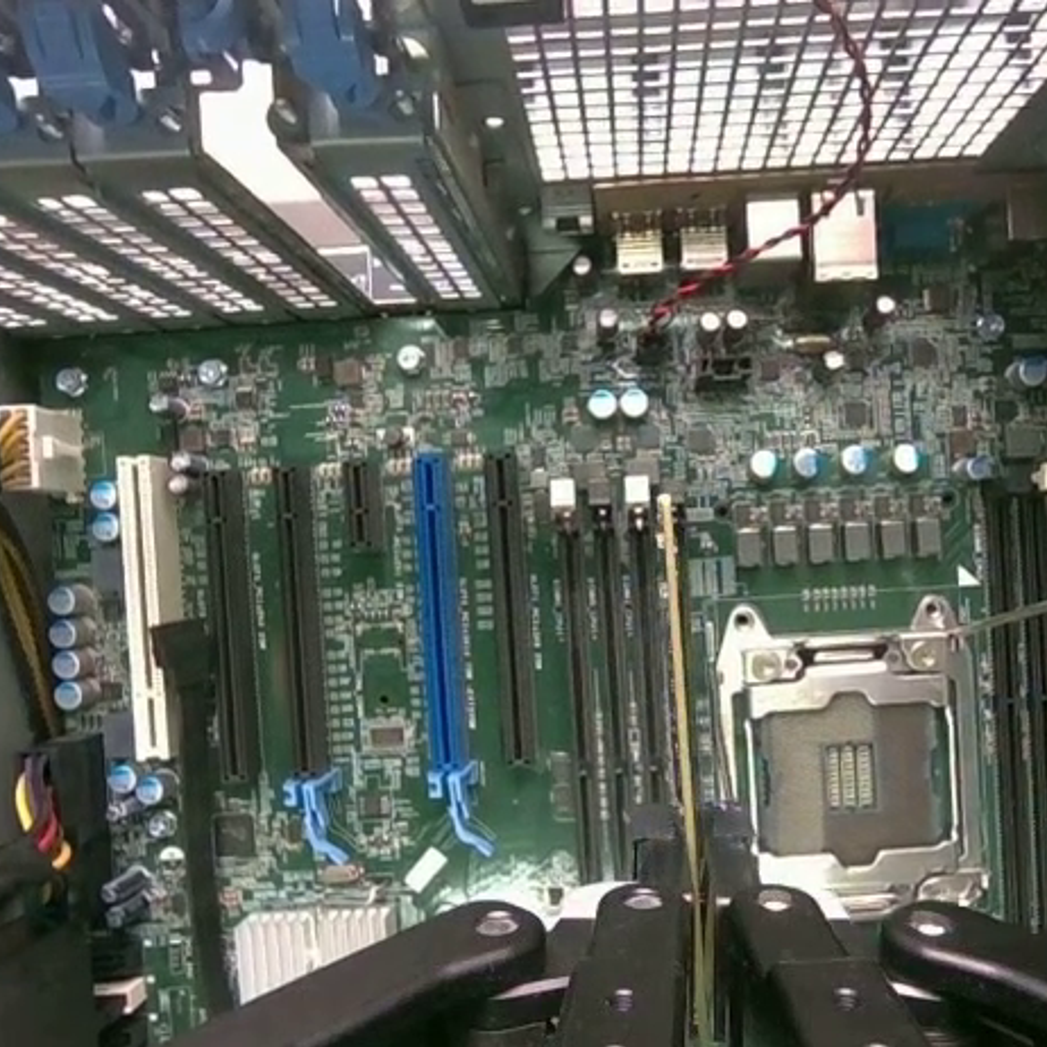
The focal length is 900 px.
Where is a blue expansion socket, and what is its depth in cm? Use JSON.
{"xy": [440, 628], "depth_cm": 25.6}
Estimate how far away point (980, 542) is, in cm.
26.4
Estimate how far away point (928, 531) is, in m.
0.26
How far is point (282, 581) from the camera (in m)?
0.26
